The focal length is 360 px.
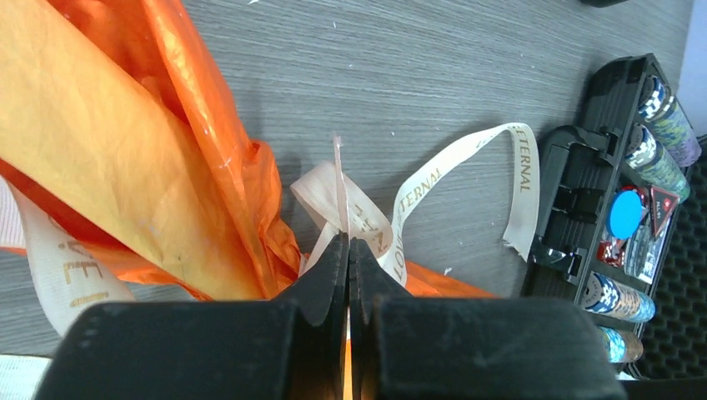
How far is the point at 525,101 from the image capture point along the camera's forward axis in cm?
33.3

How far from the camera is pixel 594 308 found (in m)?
0.347

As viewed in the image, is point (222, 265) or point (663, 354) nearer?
point (222, 265)

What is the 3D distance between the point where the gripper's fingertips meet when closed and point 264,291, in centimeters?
4.2

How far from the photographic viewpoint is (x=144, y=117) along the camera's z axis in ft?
0.369

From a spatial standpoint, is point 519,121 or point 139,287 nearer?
point 139,287

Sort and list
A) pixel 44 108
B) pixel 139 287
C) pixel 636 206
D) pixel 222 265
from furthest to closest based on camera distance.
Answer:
pixel 636 206, pixel 139 287, pixel 222 265, pixel 44 108

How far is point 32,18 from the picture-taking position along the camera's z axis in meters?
0.085

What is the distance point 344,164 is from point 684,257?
52.3 centimetres

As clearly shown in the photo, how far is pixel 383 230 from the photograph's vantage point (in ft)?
0.607

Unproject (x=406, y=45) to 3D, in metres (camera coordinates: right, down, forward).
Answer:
(0.036, -0.106, 0.244)

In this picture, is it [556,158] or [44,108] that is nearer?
[44,108]

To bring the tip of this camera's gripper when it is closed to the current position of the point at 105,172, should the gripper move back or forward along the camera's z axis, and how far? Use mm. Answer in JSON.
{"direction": "back", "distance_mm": 47}

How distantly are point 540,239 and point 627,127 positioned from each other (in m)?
0.141

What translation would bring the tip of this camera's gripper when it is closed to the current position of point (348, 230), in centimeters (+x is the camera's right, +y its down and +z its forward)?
(0.1, -0.4, 2.2)

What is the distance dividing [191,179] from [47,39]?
55 millimetres

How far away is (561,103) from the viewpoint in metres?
0.370

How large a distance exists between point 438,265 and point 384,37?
0.589 ft

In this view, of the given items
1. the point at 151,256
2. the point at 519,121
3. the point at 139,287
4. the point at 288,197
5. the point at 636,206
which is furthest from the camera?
the point at 636,206

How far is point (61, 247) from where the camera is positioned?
115 mm

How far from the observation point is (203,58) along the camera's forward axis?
0.388 feet

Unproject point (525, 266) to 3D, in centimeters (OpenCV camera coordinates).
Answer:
(18.1, 6.9, 37.7)

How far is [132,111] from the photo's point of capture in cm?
10.9

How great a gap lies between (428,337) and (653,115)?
0.460 metres

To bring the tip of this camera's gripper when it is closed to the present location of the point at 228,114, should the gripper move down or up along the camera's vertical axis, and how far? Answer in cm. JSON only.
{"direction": "up", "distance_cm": 5.0}

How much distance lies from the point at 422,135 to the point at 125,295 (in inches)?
8.19

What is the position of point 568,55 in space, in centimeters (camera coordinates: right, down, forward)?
(21.9, -14.9, 36.4)
